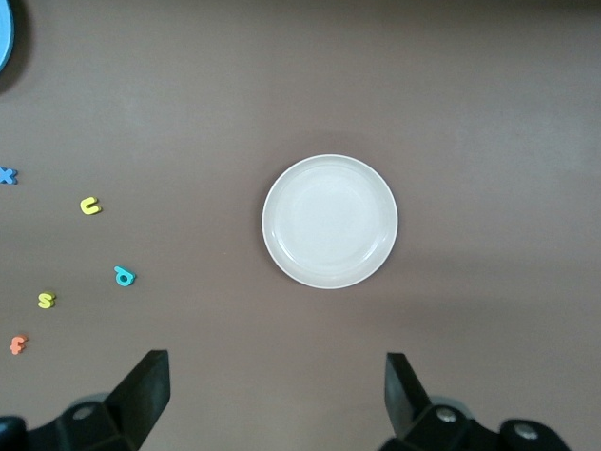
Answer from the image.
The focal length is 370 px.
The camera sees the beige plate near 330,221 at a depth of 55.6 centimetres.
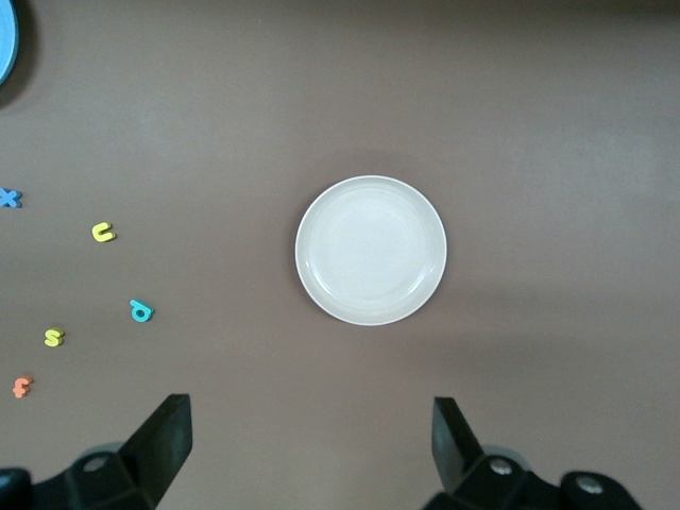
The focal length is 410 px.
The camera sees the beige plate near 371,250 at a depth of 55.6 centimetres.
